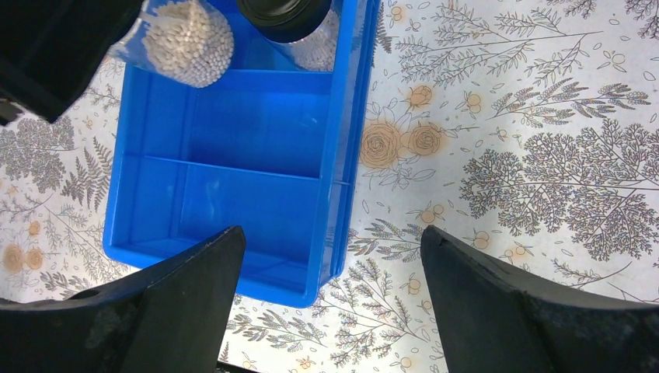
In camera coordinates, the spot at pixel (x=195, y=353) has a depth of 3.9in.
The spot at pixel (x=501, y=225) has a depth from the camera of 10.8in.
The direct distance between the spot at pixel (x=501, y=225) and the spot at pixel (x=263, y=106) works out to 9.6in.
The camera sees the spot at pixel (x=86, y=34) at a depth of 6.1in.
